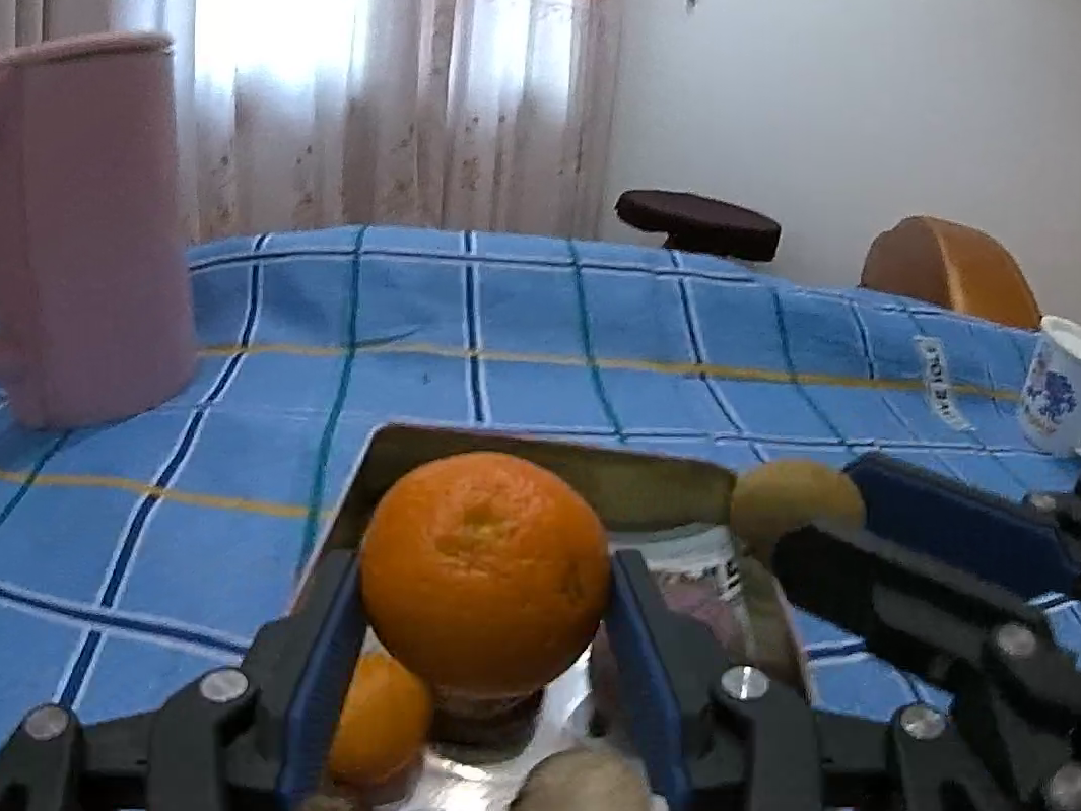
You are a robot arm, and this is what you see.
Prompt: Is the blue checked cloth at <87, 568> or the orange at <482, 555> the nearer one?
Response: The orange

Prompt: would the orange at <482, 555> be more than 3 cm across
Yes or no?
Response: Yes

